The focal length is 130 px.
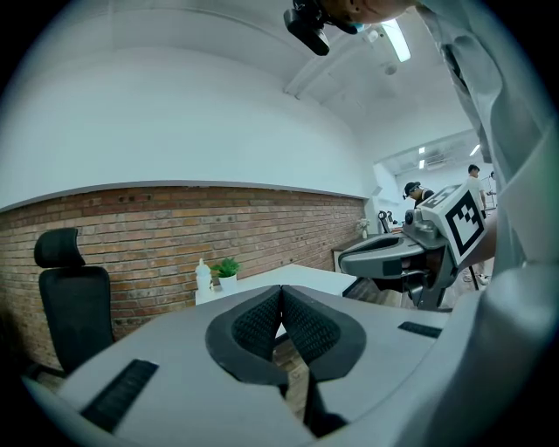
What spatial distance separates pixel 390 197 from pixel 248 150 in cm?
490.3

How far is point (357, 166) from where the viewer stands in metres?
2.31

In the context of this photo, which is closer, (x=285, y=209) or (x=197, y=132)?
(x=197, y=132)

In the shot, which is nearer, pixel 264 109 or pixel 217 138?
pixel 217 138

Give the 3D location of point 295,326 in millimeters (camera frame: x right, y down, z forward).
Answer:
(11, 77, 81)

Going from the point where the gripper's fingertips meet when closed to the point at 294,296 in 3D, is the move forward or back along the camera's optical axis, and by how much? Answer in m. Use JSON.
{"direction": "back", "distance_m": 0.023}

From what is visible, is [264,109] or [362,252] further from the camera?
[264,109]

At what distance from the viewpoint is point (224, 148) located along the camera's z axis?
0.83 m

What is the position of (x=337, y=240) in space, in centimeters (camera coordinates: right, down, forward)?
(78.2, 25.3, 173.1)

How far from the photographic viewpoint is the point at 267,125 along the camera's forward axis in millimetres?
1096

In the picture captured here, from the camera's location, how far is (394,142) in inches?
78.40

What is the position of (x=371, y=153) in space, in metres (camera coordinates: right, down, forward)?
(2.021, -1.549, 2.403)

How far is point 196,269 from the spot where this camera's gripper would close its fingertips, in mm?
742

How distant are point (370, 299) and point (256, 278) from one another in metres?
1.57

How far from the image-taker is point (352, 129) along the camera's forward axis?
2632 millimetres

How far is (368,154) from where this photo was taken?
246.0 cm

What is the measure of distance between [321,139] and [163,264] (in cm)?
219.0

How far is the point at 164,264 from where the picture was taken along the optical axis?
2.126 feet

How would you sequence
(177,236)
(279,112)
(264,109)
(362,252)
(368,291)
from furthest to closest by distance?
(368,291)
(279,112)
(264,109)
(177,236)
(362,252)

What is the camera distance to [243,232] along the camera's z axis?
991 mm

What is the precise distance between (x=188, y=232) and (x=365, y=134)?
3743 millimetres

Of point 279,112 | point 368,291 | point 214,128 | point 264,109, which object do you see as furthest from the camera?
point 368,291

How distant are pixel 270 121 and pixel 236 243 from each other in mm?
1195

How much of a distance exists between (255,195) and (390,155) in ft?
9.68

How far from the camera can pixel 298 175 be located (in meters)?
1.23

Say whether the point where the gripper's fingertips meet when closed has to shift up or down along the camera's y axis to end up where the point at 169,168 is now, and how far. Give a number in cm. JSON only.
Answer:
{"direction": "up", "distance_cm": 37.2}

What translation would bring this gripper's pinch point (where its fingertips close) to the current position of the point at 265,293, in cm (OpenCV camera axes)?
(-2.0, 0.1, -1.8)
